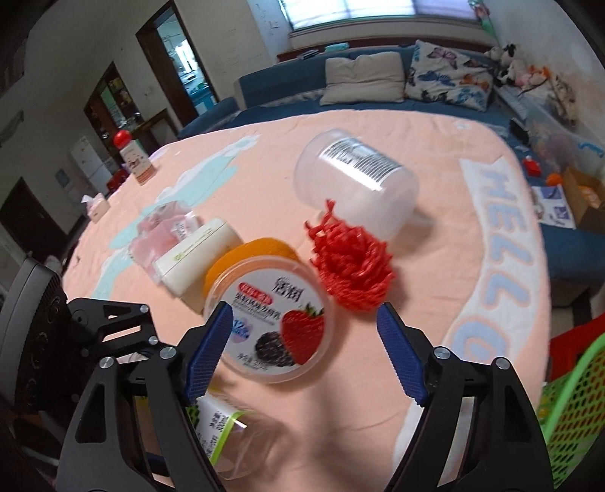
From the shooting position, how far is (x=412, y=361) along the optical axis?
0.072m

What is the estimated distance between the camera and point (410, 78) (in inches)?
46.21

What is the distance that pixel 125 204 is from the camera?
21.47 inches

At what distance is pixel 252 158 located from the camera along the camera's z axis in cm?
41.9

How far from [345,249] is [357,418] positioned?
0.121 metres

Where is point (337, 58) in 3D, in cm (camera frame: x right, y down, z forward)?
(24.4, -140.5, 134.0)

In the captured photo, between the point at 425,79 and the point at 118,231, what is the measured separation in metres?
1.764

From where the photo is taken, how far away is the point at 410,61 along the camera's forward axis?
112.8cm

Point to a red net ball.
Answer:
(351, 273)

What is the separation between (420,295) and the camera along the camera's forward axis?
0.172 meters

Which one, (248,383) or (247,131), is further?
(247,131)

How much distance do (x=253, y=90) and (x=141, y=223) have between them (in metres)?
2.066

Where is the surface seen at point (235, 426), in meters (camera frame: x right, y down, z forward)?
(-0.043, 0.112, 0.106)

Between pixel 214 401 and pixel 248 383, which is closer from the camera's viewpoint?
pixel 214 401

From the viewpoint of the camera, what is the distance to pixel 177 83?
220.8cm

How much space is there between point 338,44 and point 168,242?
2068 millimetres

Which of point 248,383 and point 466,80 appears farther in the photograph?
point 466,80

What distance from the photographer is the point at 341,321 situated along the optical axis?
7.03 inches

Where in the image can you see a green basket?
[566, 409]

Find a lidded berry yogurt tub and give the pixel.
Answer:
[269, 326]
